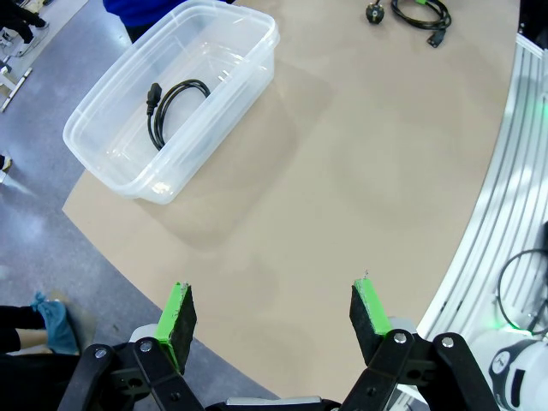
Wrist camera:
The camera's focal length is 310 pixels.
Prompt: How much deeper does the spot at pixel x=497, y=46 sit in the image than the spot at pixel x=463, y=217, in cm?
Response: Around 7.4 centimeters

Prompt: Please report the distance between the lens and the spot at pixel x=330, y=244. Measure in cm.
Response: Around 41.1 centimeters

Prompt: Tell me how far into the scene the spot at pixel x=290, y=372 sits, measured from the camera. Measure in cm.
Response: Around 37.1 centimeters

